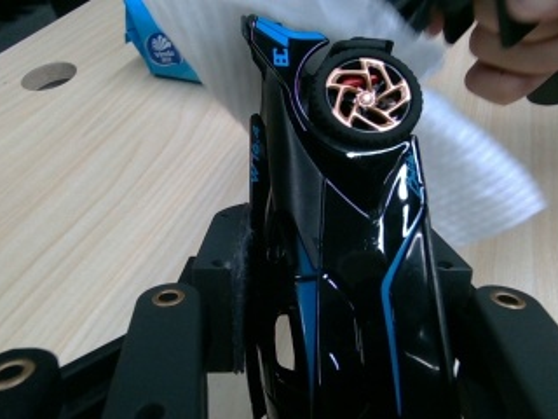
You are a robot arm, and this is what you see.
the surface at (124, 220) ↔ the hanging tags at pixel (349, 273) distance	Hanging tags not visible
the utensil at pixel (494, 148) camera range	Not found
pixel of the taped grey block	Not in this picture
